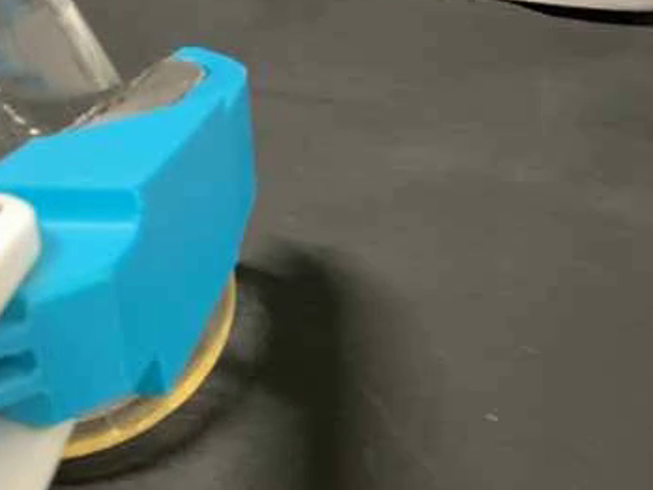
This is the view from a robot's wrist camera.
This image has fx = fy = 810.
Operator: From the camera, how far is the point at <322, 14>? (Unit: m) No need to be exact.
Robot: About 0.32 m
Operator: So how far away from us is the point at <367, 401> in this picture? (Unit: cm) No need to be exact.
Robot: About 20 cm
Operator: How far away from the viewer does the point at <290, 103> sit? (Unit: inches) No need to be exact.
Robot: About 11 in
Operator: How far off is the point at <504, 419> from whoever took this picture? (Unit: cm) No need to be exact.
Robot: About 20 cm
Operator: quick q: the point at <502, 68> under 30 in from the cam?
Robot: Yes
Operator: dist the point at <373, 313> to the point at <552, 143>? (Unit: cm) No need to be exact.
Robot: About 9 cm
